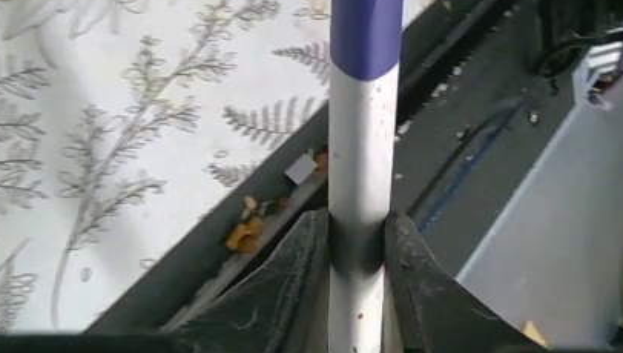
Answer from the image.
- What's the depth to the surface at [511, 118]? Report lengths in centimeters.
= 39
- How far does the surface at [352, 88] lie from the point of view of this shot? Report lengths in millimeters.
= 117
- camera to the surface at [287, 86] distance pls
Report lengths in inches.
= 10
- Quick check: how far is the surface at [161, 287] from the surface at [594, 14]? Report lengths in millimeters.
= 330
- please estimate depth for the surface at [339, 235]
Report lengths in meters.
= 0.14
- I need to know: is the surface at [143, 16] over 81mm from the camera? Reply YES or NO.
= YES
